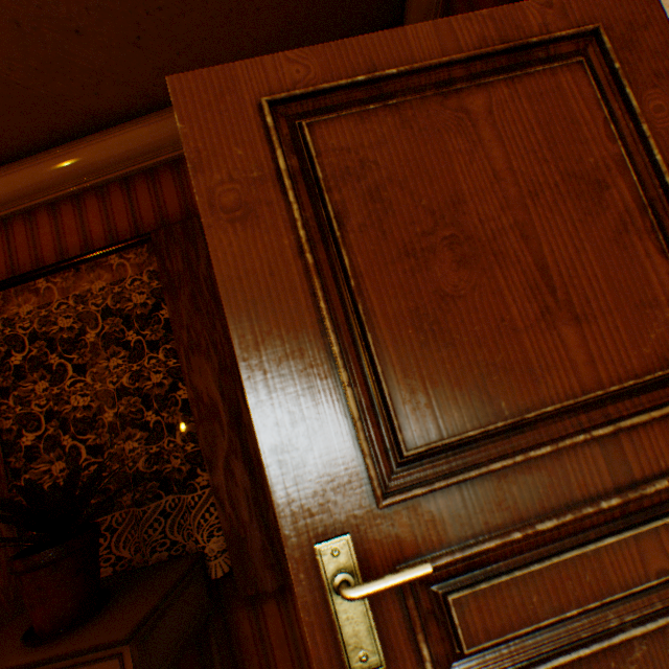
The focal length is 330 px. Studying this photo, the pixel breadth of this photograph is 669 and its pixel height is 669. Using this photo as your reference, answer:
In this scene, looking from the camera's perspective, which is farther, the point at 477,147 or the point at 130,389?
the point at 130,389

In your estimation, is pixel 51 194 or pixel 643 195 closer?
pixel 643 195

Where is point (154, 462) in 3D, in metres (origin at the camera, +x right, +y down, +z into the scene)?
(-1.47, 1.04, 2.72)

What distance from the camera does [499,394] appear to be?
69cm

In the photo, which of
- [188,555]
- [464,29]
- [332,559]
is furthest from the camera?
[188,555]

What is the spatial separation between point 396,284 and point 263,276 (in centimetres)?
28

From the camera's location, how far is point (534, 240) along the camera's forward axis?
743 mm

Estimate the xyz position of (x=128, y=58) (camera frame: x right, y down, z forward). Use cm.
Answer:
(-98, -131, 159)

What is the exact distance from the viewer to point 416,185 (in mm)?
750

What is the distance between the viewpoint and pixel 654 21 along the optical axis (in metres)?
0.85

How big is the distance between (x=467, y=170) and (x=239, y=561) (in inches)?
72.3

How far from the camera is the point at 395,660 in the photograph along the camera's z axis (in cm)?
62

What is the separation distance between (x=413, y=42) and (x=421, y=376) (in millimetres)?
805

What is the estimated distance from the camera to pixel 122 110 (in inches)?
72.0

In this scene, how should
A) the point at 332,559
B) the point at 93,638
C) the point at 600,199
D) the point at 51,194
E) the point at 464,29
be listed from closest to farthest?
the point at 332,559
the point at 600,199
the point at 464,29
the point at 93,638
the point at 51,194

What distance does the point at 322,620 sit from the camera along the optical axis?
62 centimetres

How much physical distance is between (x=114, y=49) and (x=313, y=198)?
160 cm

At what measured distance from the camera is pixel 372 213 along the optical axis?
2.41ft

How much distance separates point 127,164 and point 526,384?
2.32 metres

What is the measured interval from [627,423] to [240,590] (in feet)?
5.61

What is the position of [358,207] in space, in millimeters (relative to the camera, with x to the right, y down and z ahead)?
(52, -280, 736)

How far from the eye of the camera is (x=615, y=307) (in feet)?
2.39

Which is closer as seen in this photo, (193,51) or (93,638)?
(93,638)
